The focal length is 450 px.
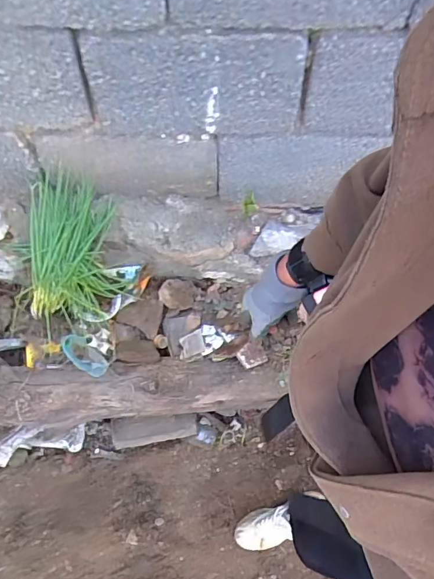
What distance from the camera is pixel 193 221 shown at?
109.6cm

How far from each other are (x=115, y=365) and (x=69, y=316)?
0.17m

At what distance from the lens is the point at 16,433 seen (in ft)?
3.96

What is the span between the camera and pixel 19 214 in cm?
110.7

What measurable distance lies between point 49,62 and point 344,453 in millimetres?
836

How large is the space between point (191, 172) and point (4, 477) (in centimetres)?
101.6

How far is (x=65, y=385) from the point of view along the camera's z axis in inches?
41.68

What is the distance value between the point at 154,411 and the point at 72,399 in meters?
0.20

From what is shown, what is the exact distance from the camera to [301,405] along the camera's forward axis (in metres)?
0.28

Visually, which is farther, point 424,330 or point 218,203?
point 218,203

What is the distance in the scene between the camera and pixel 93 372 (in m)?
1.10

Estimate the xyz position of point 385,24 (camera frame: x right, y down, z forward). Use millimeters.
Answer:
(286, -434, 820)

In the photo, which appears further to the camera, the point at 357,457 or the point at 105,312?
the point at 105,312

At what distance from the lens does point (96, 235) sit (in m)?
1.06

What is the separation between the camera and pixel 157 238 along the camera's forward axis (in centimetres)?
110.3

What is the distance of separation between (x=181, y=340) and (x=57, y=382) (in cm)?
32.2

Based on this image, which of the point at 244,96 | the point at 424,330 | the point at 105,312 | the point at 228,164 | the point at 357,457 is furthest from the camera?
the point at 105,312

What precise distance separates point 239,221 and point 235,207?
3.8cm

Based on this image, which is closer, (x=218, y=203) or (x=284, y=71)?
(x=284, y=71)

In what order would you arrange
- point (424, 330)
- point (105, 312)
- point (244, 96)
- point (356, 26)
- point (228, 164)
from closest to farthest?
1. point (424, 330)
2. point (356, 26)
3. point (244, 96)
4. point (228, 164)
5. point (105, 312)

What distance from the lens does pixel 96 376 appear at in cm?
109.1

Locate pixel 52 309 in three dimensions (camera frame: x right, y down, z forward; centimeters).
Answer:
(-39.5, 6.1, 108.8)

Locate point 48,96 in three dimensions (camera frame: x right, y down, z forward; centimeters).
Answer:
(-31.2, -34.4, 90.5)
